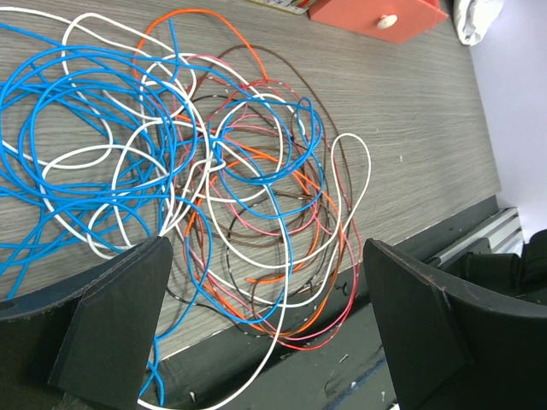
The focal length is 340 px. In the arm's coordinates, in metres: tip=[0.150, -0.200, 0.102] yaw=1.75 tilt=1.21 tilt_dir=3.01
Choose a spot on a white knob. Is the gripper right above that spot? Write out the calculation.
White knob: at (386, 21)
Where the gripper would land: (191, 257)
Offset right in the image ≈ 0.202 m
Offset up in the image ≈ 0.264 m
Image right, in the arm's axes = (cos(yaw), sin(yaw)) = (cos(1.75), sin(1.75)) = (-0.178, 0.984)
Image up, in the arm's axes = (-sin(yaw), cos(yaw)) = (-0.984, -0.178)
Move = offset right × image right + offset up × image up = 0.202 × (-0.178, 0.984) + 0.264 × (-0.984, -0.178) = (-0.296, 0.152) m
Target = tip + move = (0.150, -0.200) + (-0.296, 0.152) = (-0.146, -0.048) m
Length of the move = √((-0.296)² + 0.152²) = 0.333 m
Lined up (within 0.02 m)? 0.333 ≥ 0.02, so no
